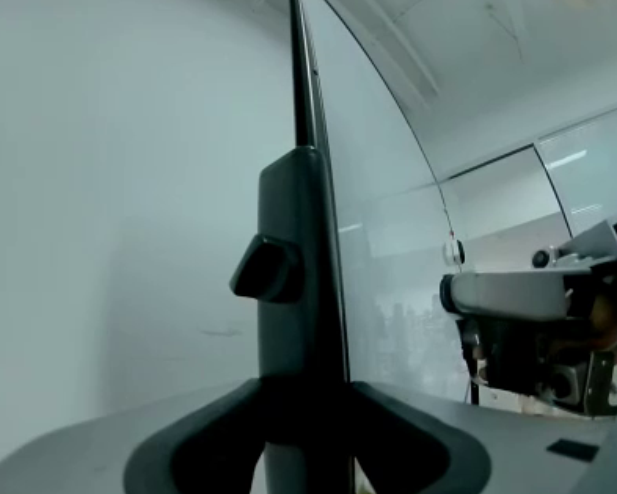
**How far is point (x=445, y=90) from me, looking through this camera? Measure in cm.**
The depth is 192.3 centimetres.

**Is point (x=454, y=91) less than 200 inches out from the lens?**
yes

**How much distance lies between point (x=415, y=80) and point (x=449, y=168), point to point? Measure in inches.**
They're about 35.2 inches apart.

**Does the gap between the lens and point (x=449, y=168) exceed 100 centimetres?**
yes

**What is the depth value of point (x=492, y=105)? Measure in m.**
Point (x=492, y=105) sits about 1.644 metres away.

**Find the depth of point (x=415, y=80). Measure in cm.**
Looks like 188.2 centimetres.

